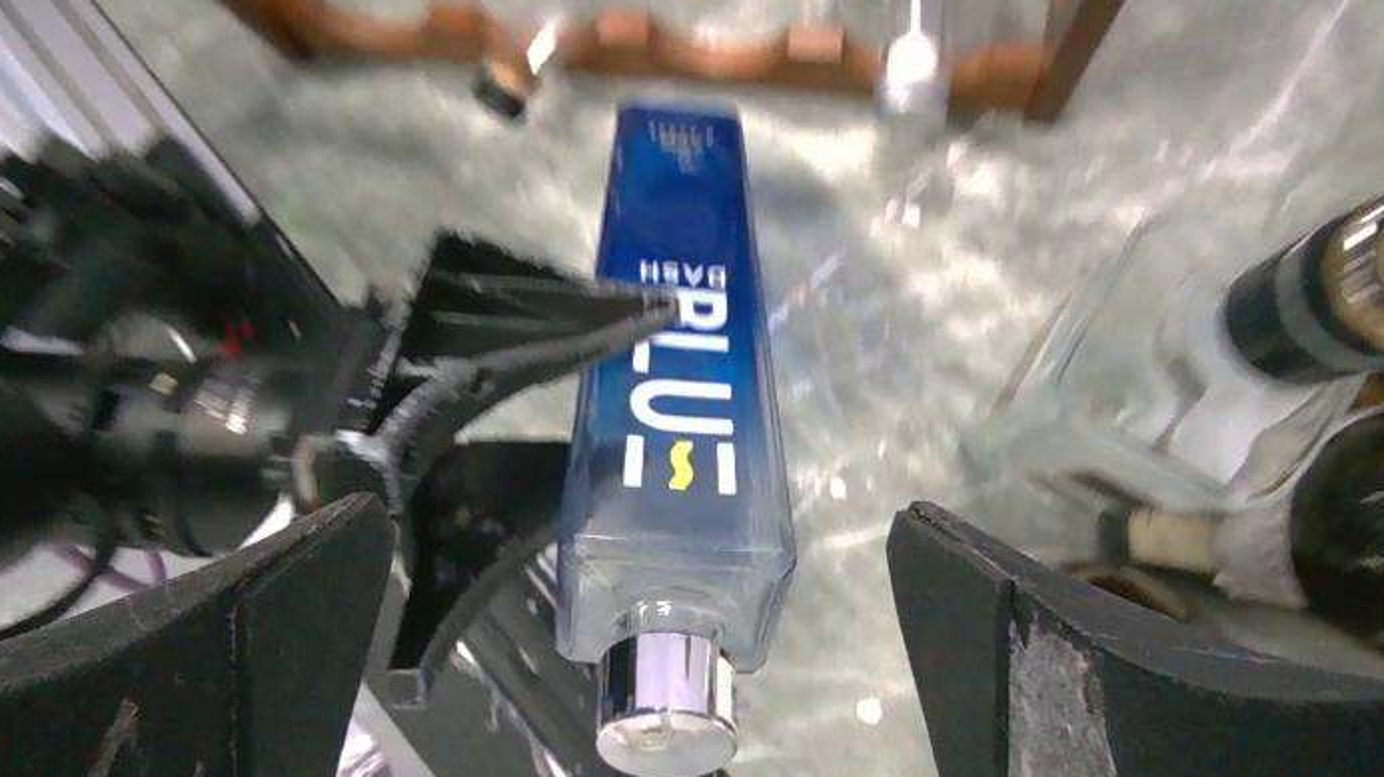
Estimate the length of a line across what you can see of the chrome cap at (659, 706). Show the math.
Physical size ≈ 3.2 cm
Endpoints: (598, 706), (731, 706)
Size in the image = 731 - 598 = 133 px
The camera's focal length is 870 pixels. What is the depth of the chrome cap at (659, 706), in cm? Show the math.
Depth = focal length · physical size / size in the image = 870 · 3.2 / 133 = 20.9 cm
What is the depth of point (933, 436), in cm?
42.1
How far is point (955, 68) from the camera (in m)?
0.41
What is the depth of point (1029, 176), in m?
0.43
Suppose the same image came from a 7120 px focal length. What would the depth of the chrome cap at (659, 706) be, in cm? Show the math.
Depth = focal length · physical size / size in the image = 7120 · 3.2 / 133 = 171.3 cm
